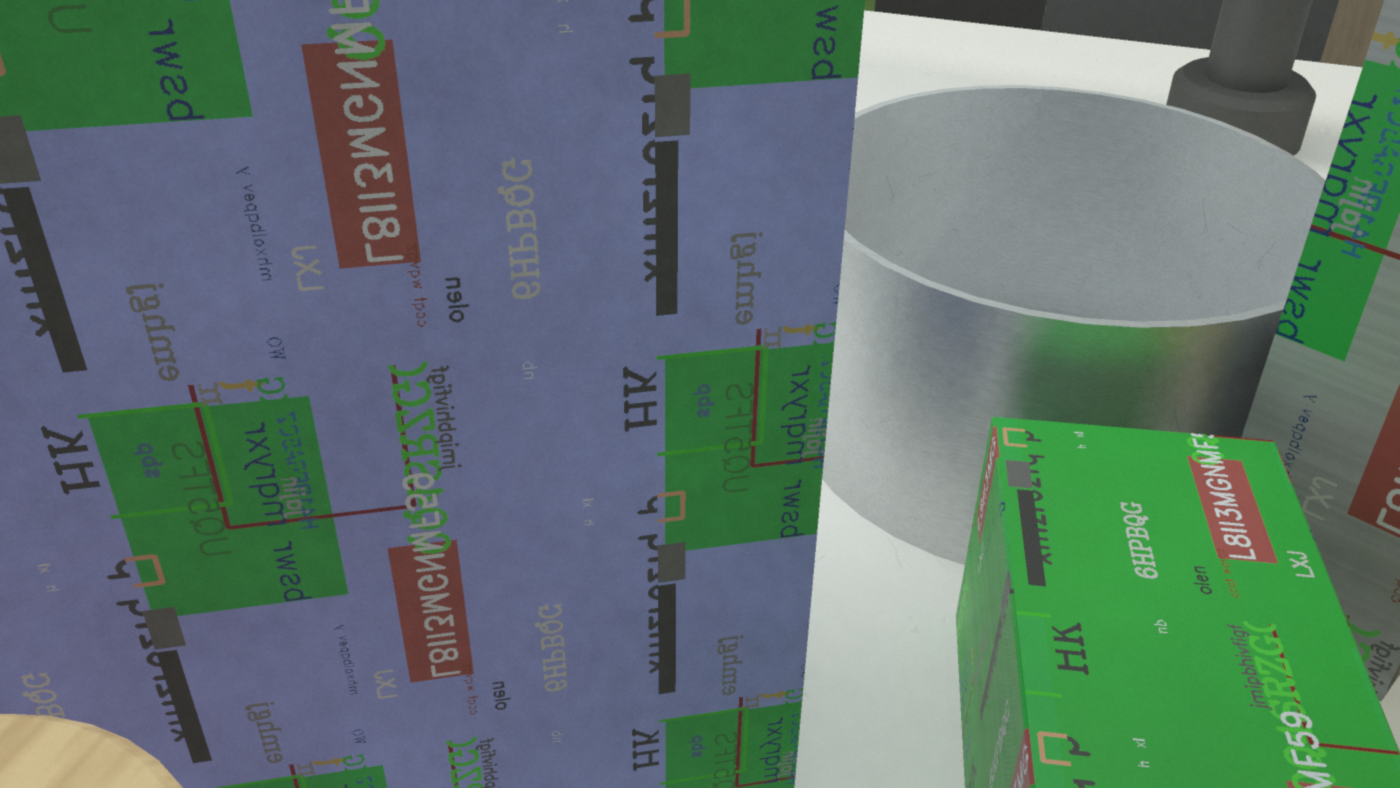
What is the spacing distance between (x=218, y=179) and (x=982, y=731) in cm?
21.3

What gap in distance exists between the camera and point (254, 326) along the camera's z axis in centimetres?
21.4

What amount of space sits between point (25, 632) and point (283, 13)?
13.3 centimetres

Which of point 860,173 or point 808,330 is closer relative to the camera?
point 808,330

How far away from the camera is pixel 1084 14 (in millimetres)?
3704

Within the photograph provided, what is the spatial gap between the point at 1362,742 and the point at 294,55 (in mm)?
233

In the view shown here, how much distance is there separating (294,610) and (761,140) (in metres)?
0.130

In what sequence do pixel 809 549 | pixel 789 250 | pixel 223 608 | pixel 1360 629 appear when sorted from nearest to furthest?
1. pixel 789 250
2. pixel 223 608
3. pixel 809 549
4. pixel 1360 629

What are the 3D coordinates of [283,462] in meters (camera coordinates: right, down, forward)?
(-0.076, 0.012, 0.231)

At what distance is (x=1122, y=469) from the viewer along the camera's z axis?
31.8cm

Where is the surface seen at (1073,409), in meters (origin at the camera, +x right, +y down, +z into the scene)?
(0.104, 0.004, 0.354)

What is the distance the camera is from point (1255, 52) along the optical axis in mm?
620

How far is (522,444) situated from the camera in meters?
0.240

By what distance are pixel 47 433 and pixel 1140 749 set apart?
20.9cm

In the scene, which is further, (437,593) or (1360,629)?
(1360,629)

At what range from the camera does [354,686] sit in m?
0.267

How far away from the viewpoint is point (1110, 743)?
24.8 cm

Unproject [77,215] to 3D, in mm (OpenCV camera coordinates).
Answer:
(-97, -28, 197)

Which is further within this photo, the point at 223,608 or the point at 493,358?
the point at 223,608

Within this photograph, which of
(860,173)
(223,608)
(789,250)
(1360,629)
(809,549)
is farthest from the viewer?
(860,173)

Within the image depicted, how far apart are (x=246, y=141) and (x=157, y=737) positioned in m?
0.136

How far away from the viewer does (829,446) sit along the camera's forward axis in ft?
1.379

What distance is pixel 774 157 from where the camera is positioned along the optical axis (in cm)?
21.6
